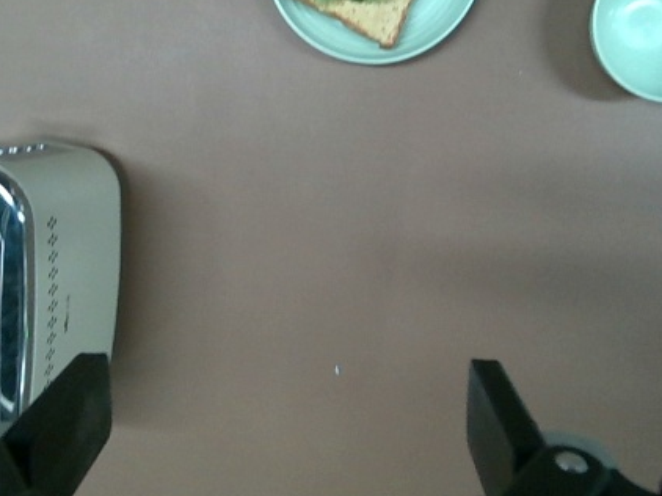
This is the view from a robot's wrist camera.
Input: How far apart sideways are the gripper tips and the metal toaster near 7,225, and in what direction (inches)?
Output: 8.8 inches to the left
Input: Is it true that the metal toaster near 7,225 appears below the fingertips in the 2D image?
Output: no
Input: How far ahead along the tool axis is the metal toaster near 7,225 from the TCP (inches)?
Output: roughly 10.8 inches
